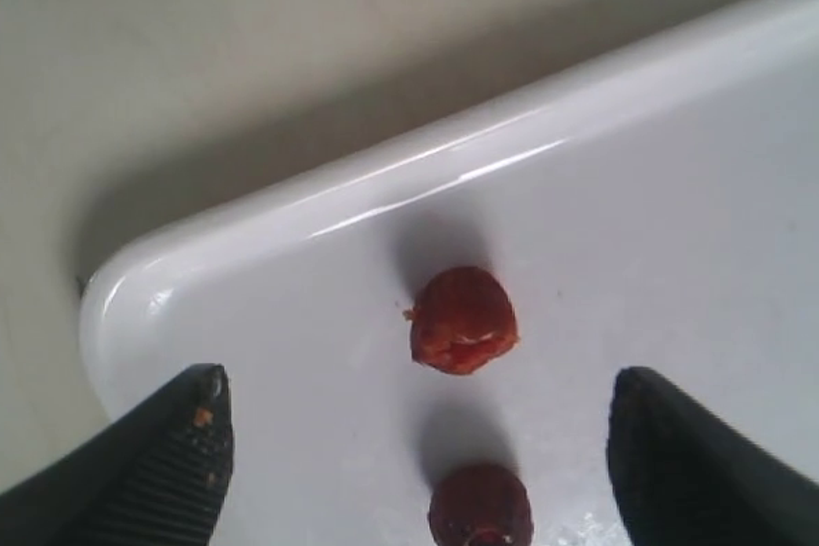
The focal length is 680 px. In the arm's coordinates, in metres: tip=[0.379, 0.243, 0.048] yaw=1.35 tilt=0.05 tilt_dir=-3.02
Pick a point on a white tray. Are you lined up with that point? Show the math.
White tray: pixel (698, 145)
Spot straight below the gripper: (418, 285)
Error right in the picture ≈ 0.069 m
Error up in the picture ≈ 0.036 m
Picture right, in the arm's axes = (cos(yaw), sin(yaw)) = (cos(1.35), sin(1.35)) = (0.219, 0.976)
Picture up, in the arm's axes = (-sin(yaw), cos(yaw)) = (-0.976, 0.219)
Move = error right × picture right + error up × picture up = 0.069 × (0.219, 0.976) + 0.036 × (-0.976, 0.219) = (-0.020, 0.075) m
New position = tip + move = (0.379, 0.243) + (-0.020, 0.075) = (0.359, 0.318) m
Distance to move = √((-0.020)² + 0.075²) = 0.078 m
Lined up (within 0.02 m)? 0.078 ≥ 0.02, so no
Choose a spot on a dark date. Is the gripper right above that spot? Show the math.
Dark date: pixel (481, 519)
Spot straight below the gripper: (418, 285)
Error right in the picture ≈ 0.018 m
Error up in the picture ≈ -0.061 m
Picture right, in the arm's axes = (cos(yaw), sin(yaw)) = (cos(1.35), sin(1.35)) = (0.219, 0.976)
Picture up, in the arm's axes = (-sin(yaw), cos(yaw)) = (-0.976, 0.219)
Move = error right × picture right + error up × picture up = 0.018 × (0.219, 0.976) + (-0.061) × (-0.976, 0.219) = (0.063, 0.004) m
New position = tip + move = (0.379, 0.243) + (0.063, 0.004) = (0.442, 0.247) m
Distance to move = √(0.063² + 0.004²) = 0.063 m
Lined up (within 0.02 m)? 0.063 ≥ 0.02, so no
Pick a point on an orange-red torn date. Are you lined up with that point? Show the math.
Orange-red torn date: pixel (461, 318)
Spot straight below the gripper: (418, 285)
Error right in the picture ≈ 0.010 m
Error up in the picture ≈ -0.003 m
Picture right, in the arm's axes = (cos(yaw), sin(yaw)) = (cos(1.35), sin(1.35)) = (0.219, 0.976)
Picture up, in the arm's axes = (-sin(yaw), cos(yaw)) = (-0.976, 0.219)
Move = error right × picture right + error up × picture up = 0.010 × (0.219, 0.976) + (-0.003) × (-0.976, 0.219) = (0.005, 0.009) m
New position = tip + move = (0.379, 0.243) + (0.005, 0.009) = (0.384, 0.252) m
Distance to move = √(0.005² + 0.009²) = 0.010 m
Lined up (within 0.02 m)? 0.010 < 0.02, so yes
